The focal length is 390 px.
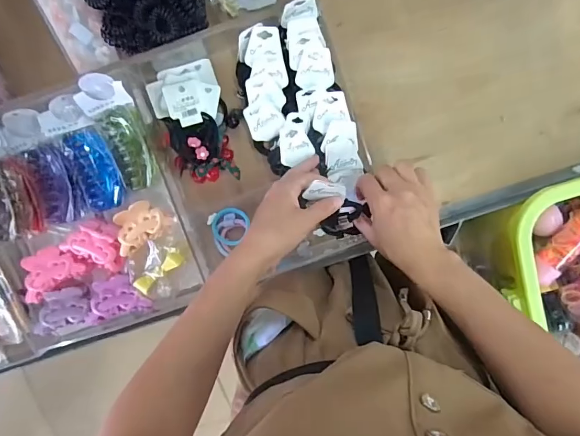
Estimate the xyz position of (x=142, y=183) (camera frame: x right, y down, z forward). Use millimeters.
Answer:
(-182, -43, 486)

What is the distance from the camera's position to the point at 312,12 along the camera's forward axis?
45.1 cm

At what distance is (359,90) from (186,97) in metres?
0.217

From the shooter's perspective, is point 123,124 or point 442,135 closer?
point 123,124

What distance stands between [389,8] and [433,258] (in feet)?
1.044

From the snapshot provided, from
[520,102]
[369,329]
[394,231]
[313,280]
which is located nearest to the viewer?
[369,329]

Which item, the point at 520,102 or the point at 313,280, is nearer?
the point at 313,280

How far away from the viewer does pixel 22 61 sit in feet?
1.663

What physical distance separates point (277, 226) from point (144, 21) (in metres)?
0.251

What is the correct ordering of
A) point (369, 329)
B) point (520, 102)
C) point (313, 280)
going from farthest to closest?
point (520, 102) > point (313, 280) > point (369, 329)

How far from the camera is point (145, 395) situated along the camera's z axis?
32.8 cm

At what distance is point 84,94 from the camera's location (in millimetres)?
454

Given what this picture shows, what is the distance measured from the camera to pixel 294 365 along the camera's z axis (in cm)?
36.4

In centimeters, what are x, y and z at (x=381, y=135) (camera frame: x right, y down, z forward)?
(12.1, -10.8, 51.7)

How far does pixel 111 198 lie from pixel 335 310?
30.6 centimetres

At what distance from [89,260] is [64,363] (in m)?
1.063

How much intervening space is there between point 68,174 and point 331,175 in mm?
318

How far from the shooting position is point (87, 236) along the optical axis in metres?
0.489

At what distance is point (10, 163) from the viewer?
1.535ft

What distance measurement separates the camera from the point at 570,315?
21.10 inches

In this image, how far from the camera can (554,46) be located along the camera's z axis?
0.493m

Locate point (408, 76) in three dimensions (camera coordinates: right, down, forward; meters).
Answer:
(0.153, -0.182, 0.508)
